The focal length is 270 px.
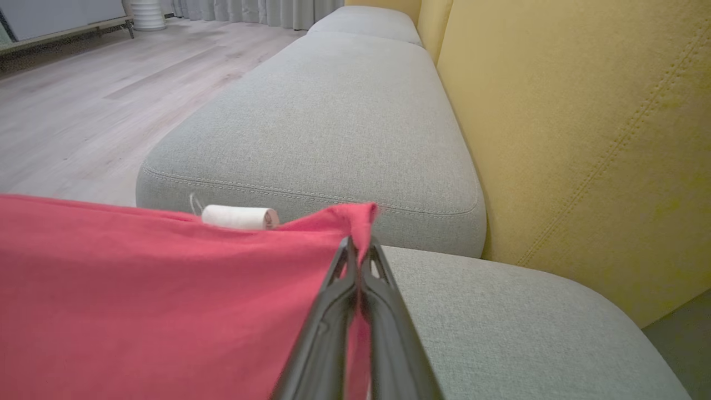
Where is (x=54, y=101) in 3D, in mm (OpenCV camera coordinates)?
(-1447, -581, 1231)

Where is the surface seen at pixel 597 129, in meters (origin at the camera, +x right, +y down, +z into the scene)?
(0.244, -0.095, 0.268)

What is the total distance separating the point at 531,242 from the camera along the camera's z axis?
0.363m

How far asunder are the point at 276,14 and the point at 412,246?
3.401 m

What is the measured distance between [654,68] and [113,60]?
2.561 meters

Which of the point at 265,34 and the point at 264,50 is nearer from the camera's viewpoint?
the point at 264,50

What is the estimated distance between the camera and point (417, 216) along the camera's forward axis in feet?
1.235

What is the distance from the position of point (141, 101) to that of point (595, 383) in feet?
5.844

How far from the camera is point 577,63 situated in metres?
0.295

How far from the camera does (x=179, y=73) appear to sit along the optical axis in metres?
1.601

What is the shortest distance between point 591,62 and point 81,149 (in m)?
1.444

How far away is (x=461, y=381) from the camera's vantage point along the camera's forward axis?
181 millimetres

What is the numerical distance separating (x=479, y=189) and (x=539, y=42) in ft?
0.728

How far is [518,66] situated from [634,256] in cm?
31.9

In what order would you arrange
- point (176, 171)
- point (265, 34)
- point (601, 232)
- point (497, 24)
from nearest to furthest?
point (601, 232) → point (176, 171) → point (497, 24) → point (265, 34)

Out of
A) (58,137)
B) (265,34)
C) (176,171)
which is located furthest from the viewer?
(265,34)

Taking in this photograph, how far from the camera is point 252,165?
15.27 inches

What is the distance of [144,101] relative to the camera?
129.2 cm

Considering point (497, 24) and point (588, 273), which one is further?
point (497, 24)

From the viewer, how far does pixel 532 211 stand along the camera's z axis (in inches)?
13.93

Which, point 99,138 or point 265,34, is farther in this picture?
point 265,34

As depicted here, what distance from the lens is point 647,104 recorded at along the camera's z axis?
22.9 centimetres

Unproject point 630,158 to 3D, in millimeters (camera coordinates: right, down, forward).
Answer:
(266, -63, 254)
